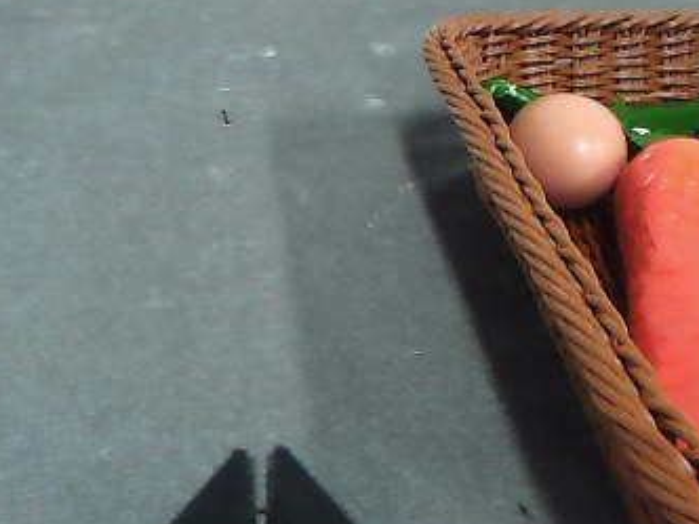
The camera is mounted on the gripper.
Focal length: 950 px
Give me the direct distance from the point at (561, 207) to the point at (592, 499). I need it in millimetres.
128
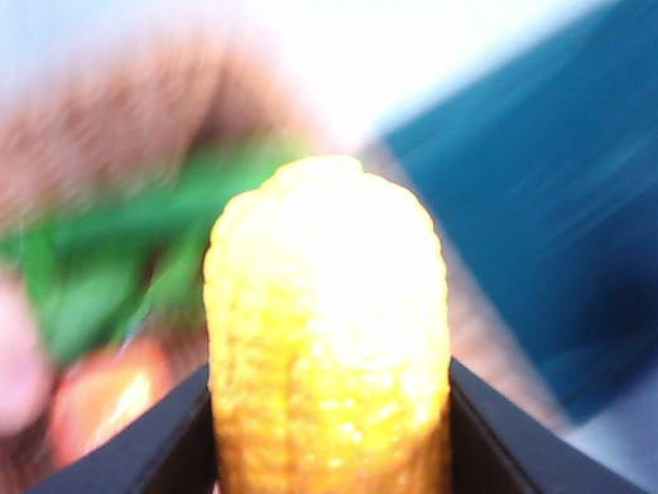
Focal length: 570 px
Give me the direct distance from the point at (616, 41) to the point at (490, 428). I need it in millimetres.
326
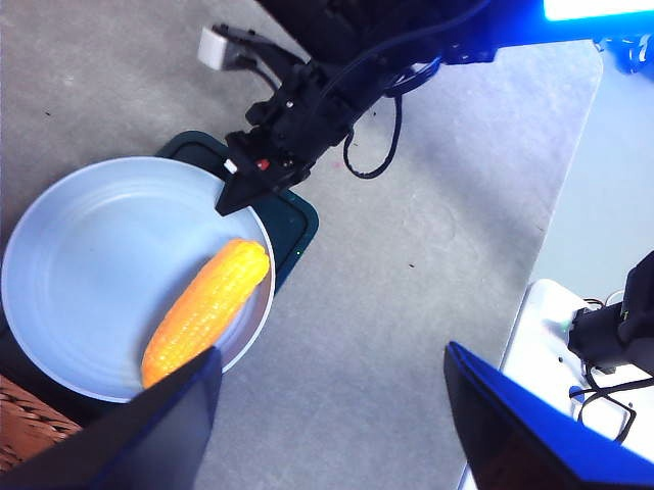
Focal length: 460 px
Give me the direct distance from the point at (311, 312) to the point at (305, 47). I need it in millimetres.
239
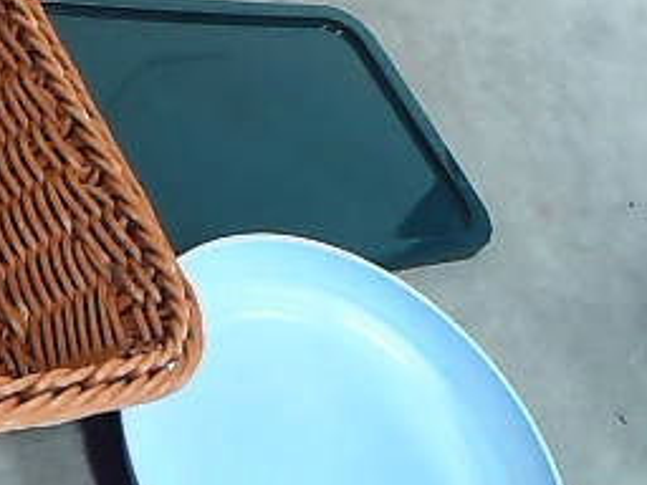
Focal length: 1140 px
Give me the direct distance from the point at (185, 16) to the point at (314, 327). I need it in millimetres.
181
